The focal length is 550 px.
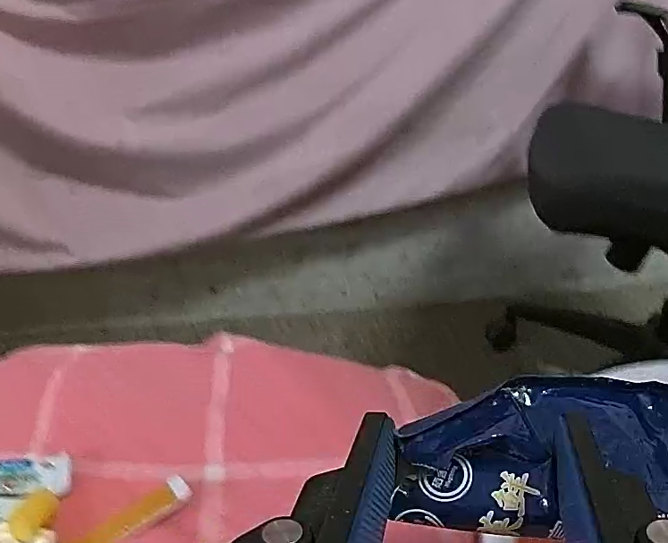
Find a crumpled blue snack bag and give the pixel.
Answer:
[627,455]

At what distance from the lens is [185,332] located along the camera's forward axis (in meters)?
1.185

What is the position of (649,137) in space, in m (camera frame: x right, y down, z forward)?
(0.455, -0.206, 0.696)

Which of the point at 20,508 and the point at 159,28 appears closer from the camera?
the point at 20,508

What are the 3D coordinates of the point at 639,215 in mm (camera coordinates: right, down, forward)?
(316, -62, 509)

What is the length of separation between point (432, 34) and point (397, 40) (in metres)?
0.062

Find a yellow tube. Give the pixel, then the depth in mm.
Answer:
[126, 522], 212 mm

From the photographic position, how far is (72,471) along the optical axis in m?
0.239

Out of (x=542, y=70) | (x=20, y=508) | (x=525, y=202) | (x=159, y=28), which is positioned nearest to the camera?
(x=20, y=508)

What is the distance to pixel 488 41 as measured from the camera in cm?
89.1

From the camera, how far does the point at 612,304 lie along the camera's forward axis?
1189mm

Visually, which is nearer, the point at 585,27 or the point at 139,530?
the point at 139,530

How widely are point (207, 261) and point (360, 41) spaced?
535mm

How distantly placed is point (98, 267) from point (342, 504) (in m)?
1.128

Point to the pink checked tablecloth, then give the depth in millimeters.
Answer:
[251, 402], 283 millimeters

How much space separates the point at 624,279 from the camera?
1.225 m

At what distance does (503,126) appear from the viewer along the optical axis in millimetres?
967

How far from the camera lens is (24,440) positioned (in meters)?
0.255

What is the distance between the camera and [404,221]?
1122mm

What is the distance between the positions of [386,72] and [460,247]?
42.9cm
